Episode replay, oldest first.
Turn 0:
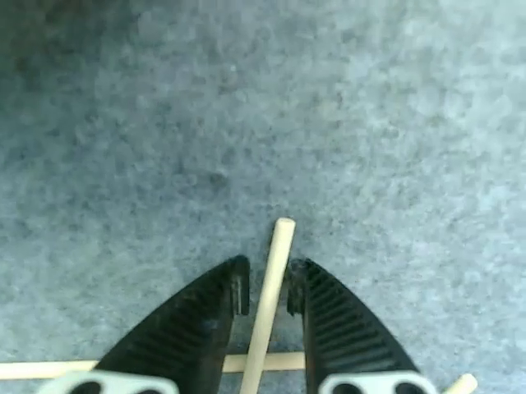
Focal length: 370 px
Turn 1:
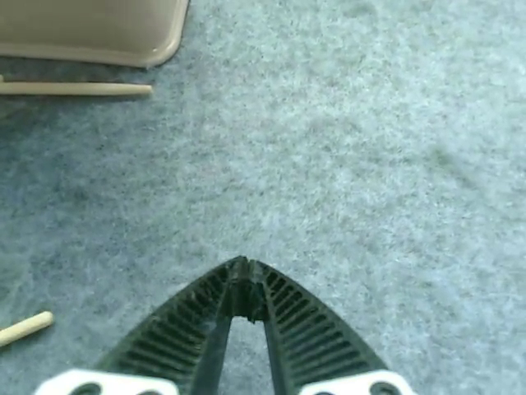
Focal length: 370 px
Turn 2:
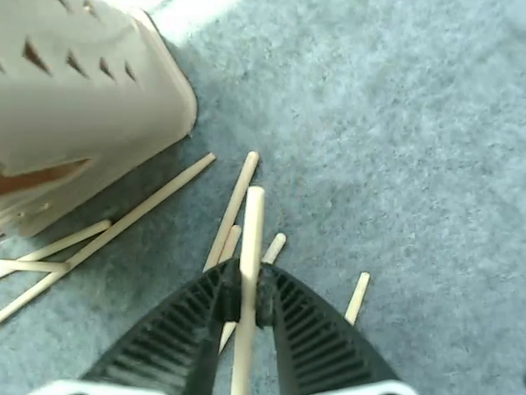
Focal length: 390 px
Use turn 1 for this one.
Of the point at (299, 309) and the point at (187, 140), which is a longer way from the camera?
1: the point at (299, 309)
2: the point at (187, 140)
2: the point at (187, 140)

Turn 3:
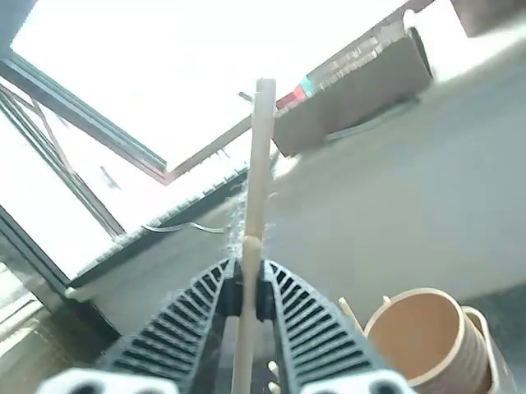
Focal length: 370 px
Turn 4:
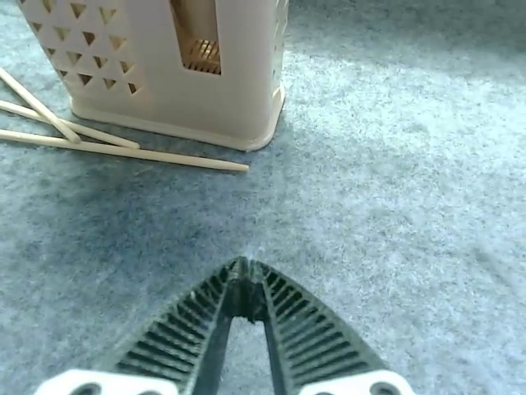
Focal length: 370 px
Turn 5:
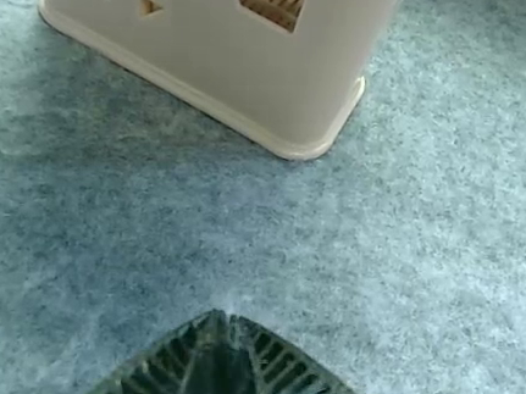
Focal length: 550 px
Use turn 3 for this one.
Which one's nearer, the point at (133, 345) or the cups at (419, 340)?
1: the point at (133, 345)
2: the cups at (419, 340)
1: the point at (133, 345)

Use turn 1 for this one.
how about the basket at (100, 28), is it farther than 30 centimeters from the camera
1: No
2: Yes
1: No

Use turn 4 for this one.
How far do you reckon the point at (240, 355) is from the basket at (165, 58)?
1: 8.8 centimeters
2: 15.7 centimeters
2: 15.7 centimeters

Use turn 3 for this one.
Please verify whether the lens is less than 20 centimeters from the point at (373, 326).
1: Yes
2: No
2: No

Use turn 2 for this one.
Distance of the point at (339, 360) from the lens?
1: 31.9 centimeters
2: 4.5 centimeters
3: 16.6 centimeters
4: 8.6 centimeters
4: 8.6 centimeters

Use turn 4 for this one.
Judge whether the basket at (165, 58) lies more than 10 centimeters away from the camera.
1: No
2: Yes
2: Yes

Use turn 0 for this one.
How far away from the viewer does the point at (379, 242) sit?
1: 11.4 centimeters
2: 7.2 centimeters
1: 11.4 centimeters

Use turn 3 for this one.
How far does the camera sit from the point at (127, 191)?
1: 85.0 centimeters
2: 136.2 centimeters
1: 85.0 centimeters

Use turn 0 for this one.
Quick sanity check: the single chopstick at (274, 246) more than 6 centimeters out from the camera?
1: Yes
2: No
1: Yes

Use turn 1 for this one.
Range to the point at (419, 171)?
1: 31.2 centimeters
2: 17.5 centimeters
2: 17.5 centimeters

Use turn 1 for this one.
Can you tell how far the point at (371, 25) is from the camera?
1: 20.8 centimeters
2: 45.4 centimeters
1: 20.8 centimeters

